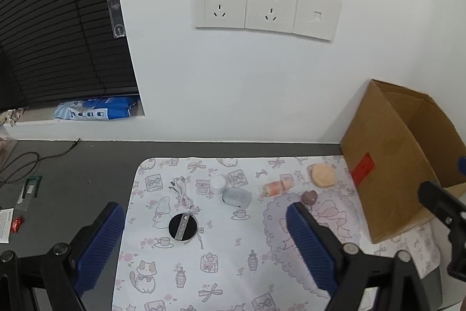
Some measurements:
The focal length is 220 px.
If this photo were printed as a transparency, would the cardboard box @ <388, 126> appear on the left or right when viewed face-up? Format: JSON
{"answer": "right"}

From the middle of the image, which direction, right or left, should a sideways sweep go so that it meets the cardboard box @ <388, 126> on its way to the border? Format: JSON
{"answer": "right"}

